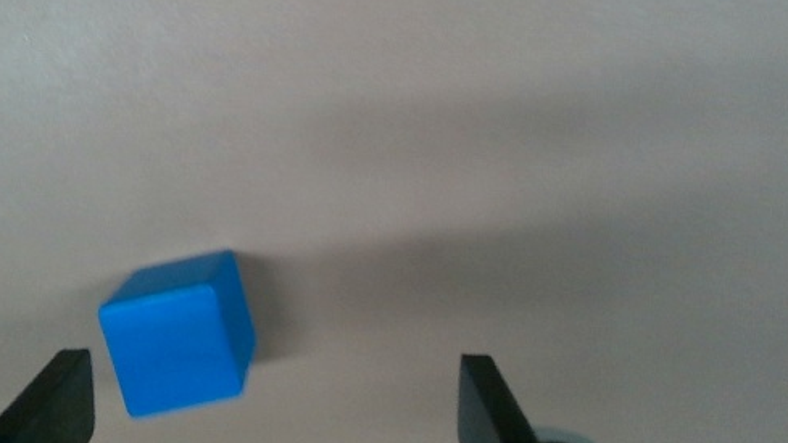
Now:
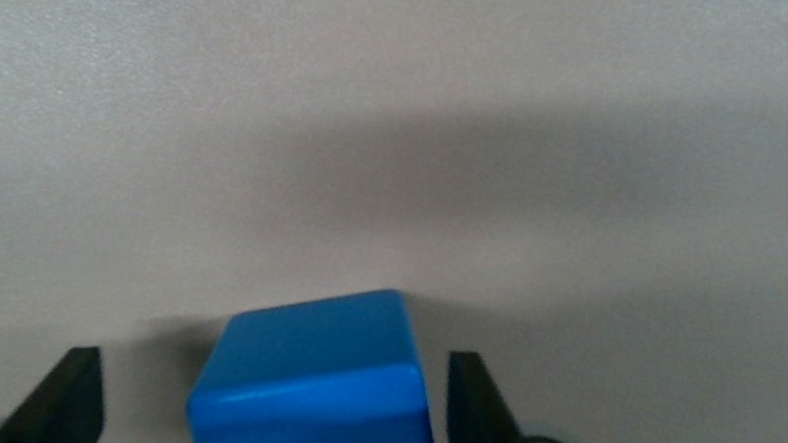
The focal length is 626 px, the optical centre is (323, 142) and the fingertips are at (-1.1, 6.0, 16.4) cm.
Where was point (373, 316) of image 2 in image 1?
[208, 263]
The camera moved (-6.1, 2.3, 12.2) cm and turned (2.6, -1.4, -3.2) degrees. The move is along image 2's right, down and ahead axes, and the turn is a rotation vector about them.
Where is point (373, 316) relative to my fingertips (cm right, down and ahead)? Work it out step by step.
In image 1: (208, 263)
Lens distortion: small
With the camera's turn undone = (208, 263) rotated by (-2.6, 1.4, 3.2) degrees = (215, 286)
Shift in x = 215 - 373 = -158 px
Pixels from centre = 215 - 323 = -108 px
Depth = (focal length × move right - pixels from centre × move ahead) / shift = (626 × (-6.1) - (-108) × 12.2) / (-158) = (-3818.6 - (-1317.6)) / (-158) = -2501 / (-158) = 15.8 cm
Right of the camera = (x - centre x) × depth / focal length = (373 - 323) × 15.8 / 626 = 1.3 cm
Down from the camera = (y - centre y) × depth / focal length = (316 - 142) × 15.8 / 626 = 4.4 cm
From the fingertips = (right, down, depth) - fingertips = (1.3, 4.4, 15.8) - (-1.1, 6.0, 16.4) = (2.4, -1.6, -0.6) cm
If I closed now, would that point be between the fingertips? maybe
